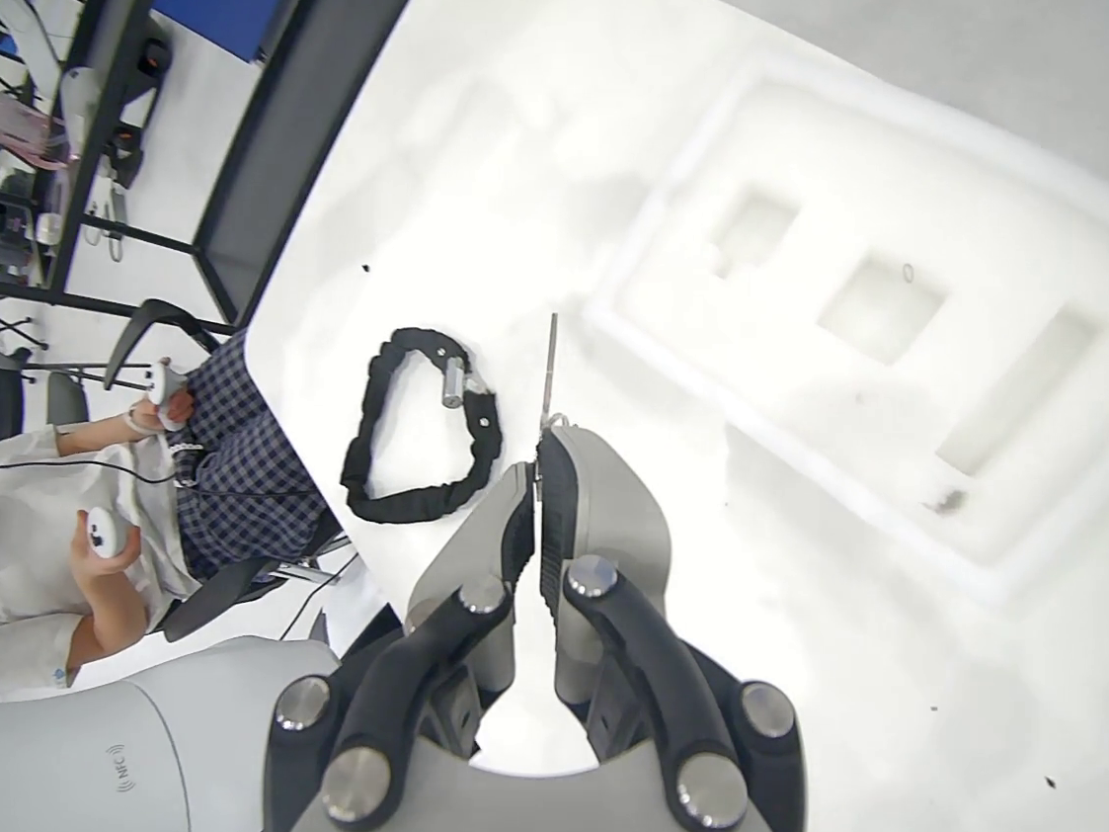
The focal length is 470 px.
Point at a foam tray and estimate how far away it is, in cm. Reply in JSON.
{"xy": [885, 326], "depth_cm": 26.5}
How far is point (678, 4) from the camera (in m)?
0.345
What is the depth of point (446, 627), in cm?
7.9
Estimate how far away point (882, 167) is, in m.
0.257
